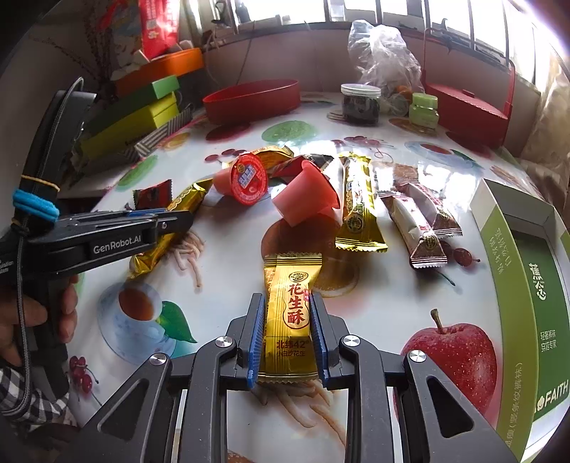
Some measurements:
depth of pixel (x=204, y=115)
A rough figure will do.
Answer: around 49 cm
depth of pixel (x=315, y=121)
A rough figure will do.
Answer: around 33 cm
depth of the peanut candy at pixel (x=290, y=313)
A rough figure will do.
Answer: around 11 cm
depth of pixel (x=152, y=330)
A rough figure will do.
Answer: around 13 cm
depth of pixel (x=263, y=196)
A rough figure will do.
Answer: around 21 cm
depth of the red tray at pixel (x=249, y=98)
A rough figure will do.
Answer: around 33 cm
